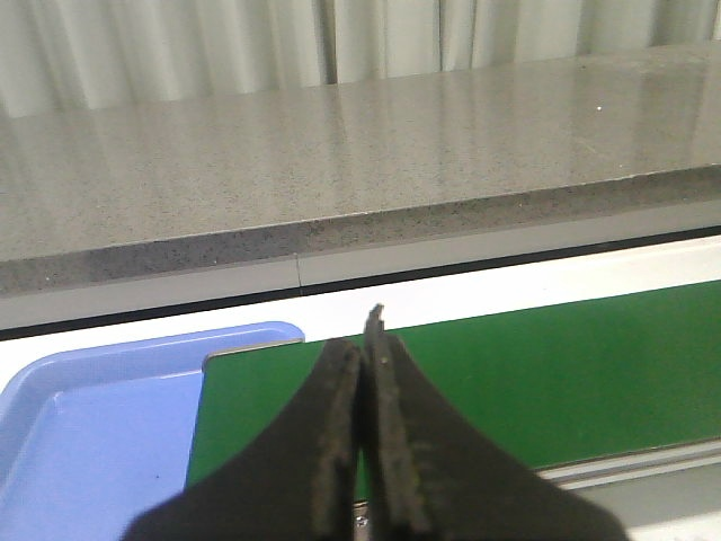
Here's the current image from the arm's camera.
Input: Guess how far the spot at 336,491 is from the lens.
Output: 70 mm
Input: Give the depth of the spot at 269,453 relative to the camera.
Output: 74 mm
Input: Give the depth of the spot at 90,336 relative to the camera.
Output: 584 mm
